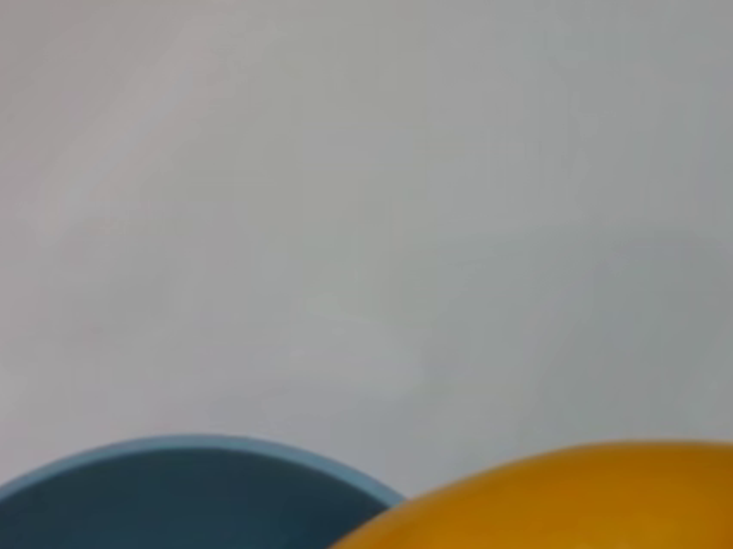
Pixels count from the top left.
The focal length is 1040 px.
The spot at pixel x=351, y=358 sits 0.330 meters from the camera.
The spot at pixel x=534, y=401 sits 0.299 meters from the camera.
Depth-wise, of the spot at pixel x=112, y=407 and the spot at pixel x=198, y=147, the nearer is the spot at pixel x=112, y=407.
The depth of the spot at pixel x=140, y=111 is 0.467 meters.
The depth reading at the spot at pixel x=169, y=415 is 0.336 meters.
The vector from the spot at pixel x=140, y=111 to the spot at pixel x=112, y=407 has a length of 0.169 meters.
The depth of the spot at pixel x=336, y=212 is 0.380 meters.
